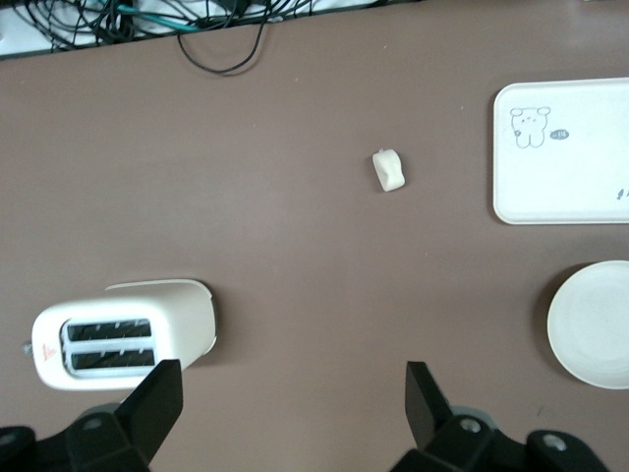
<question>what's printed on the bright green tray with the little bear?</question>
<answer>the tray with the bear is actually white, and it also has a small oval mark and some dark marks near the edge.</answer>
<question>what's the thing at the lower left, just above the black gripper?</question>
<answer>a white toaster</answer>
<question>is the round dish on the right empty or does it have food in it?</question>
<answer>empty</answer>
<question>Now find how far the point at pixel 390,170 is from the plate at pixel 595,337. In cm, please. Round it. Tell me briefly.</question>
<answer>Estimated: 42 centimeters.</answer>
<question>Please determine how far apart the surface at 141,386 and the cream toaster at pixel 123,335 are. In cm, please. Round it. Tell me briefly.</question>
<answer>Approximately 50 centimeters.</answer>
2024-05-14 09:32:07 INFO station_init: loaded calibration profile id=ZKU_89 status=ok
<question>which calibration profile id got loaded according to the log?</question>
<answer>ZKU_89</answer>
